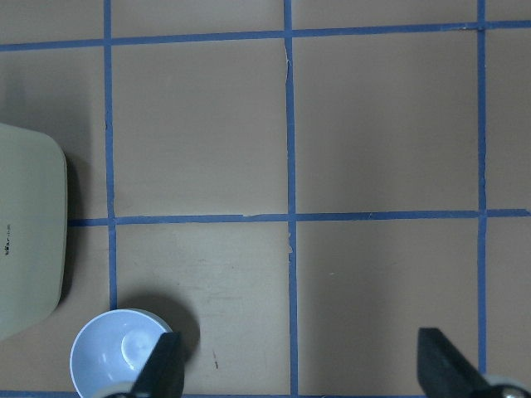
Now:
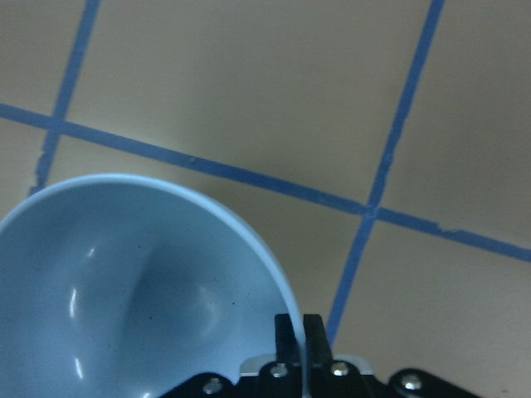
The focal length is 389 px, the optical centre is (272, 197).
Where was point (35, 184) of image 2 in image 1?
[291, 251]
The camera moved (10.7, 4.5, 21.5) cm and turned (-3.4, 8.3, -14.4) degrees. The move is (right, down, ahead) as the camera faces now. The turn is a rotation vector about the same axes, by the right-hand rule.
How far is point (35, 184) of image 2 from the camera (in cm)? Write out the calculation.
Match in image 1: (291, 251)
Lens distortion: small
Corrected for the turn = (291, 251) rotated by (3.4, -8.3, 14.4) degrees = (224, 224)
Shift in x = 224 − 35 = 189 px
Pixels from centre = 224 − 272 = -48 px
Depth = (focal length × move right − pixels from centre × move ahead) ÷ shift = (389 × 10.7 − (-48) × 21.5) ÷ 189 = (4162.3 − (-1032)) ÷ 189 = 5194.3 ÷ 189 = 27.5 cm
